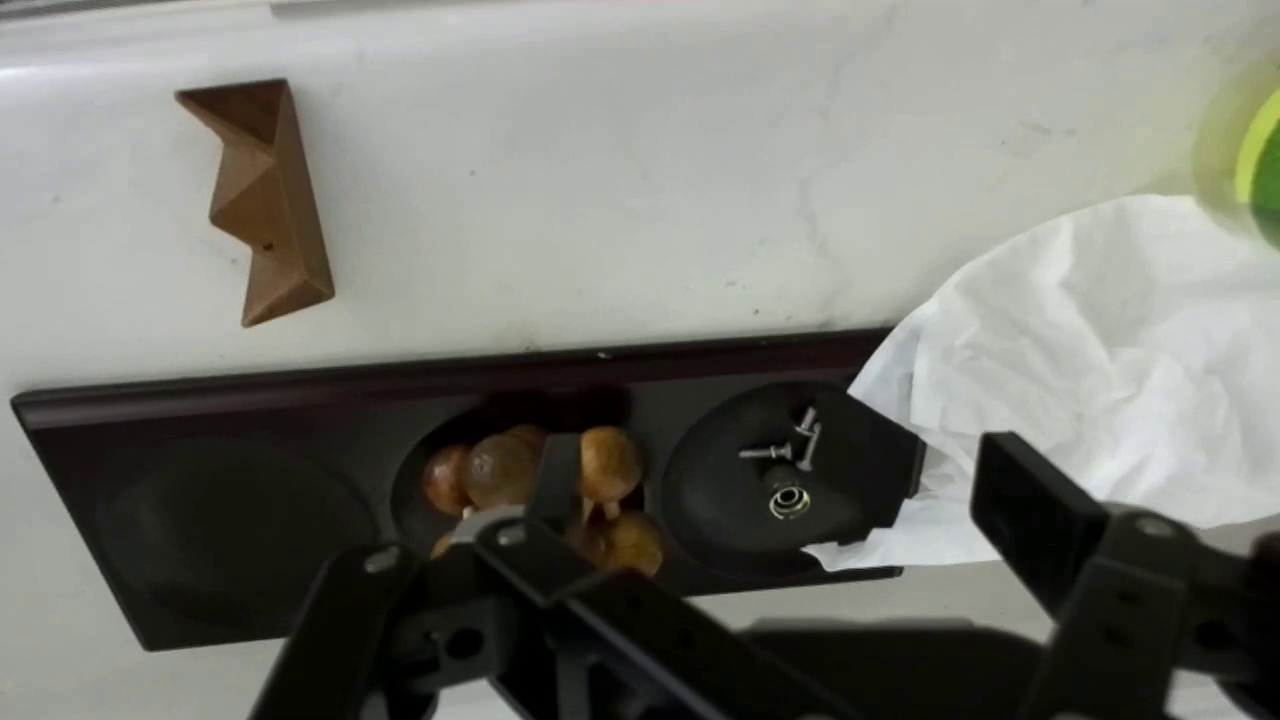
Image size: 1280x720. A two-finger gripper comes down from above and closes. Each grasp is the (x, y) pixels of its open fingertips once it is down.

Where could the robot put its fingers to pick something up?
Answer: [[191, 202], [351, 199]]

